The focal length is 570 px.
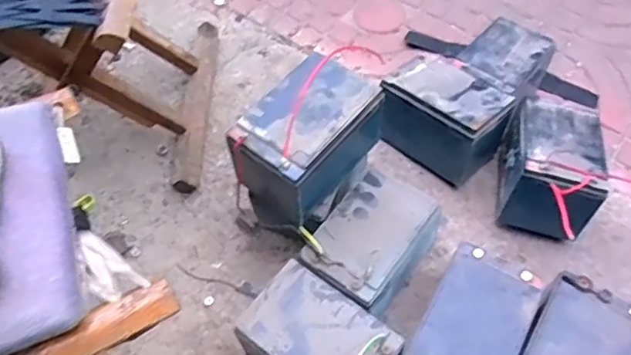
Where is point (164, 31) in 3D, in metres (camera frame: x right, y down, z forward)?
(-0.255, -0.248, 0.963)

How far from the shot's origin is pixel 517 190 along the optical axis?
0.67 meters

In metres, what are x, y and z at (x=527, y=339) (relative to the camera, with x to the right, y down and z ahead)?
(0.208, 0.159, 0.558)

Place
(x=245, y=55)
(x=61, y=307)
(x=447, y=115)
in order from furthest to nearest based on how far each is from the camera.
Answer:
1. (x=245, y=55)
2. (x=447, y=115)
3. (x=61, y=307)

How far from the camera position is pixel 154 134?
33.20 inches

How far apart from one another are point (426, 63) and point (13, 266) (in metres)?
0.56

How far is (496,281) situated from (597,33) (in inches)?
23.34

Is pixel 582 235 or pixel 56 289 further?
pixel 582 235

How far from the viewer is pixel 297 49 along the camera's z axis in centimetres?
95.3

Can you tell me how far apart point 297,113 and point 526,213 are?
1.039 feet

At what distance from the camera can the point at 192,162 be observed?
0.79m

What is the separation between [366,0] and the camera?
103.7 centimetres

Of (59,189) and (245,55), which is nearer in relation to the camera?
(59,189)

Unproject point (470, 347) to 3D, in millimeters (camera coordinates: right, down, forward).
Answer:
(152, 167, 557)

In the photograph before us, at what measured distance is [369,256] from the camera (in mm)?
602

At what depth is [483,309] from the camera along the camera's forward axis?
57.6 centimetres

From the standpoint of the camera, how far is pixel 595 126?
704mm

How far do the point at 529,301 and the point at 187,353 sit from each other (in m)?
0.39

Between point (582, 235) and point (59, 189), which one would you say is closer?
point (59, 189)

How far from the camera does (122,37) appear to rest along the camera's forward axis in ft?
1.77

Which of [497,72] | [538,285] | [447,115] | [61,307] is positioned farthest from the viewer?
[497,72]

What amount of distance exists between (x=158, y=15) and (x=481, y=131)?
0.62m

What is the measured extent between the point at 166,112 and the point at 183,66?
9.4cm
